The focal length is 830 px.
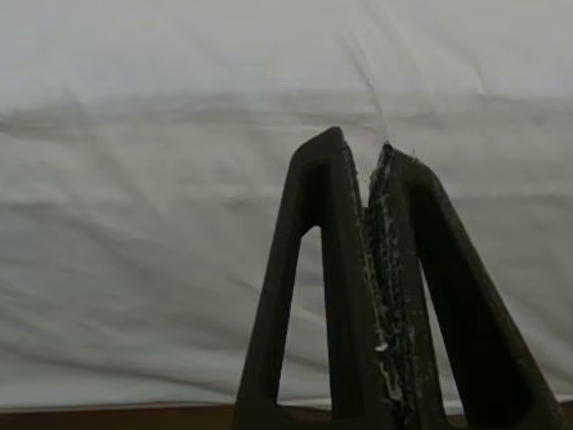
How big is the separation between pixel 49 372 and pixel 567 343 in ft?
1.122

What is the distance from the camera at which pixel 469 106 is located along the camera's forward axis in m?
0.462

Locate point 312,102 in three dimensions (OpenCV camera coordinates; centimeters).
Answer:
(1.4, -6.3, 46.9)

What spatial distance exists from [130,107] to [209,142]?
0.159ft

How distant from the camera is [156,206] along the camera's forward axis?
491 mm

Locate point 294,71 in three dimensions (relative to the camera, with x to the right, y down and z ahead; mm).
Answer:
(4, -81, 475)

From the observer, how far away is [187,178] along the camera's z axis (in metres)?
0.484

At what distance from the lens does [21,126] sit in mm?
480

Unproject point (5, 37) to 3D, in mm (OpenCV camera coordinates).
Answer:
(-169, -106, 504)

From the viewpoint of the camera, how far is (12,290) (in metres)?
0.529

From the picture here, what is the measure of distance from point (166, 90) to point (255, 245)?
104 mm

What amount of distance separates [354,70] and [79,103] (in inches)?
6.20

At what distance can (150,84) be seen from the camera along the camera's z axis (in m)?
0.477

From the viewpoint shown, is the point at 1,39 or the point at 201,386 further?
the point at 201,386

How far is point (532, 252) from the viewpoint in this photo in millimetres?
494

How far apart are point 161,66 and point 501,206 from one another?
21.2cm

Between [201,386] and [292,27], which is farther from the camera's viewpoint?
[201,386]

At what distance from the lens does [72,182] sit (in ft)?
1.604

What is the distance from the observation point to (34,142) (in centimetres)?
48.3

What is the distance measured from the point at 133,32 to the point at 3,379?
252 millimetres
